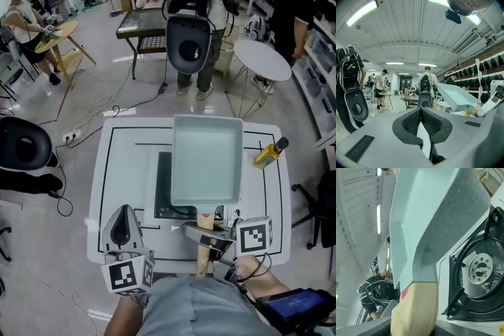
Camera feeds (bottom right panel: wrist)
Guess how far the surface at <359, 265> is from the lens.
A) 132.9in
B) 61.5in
A)
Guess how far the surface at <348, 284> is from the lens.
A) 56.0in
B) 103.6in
B)
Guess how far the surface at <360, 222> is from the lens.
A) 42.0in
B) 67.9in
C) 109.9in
C)
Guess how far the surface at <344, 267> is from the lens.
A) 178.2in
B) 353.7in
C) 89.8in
C)
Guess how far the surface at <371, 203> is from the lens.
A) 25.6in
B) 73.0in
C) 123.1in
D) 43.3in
C)
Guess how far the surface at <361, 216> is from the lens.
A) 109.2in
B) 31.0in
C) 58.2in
A)
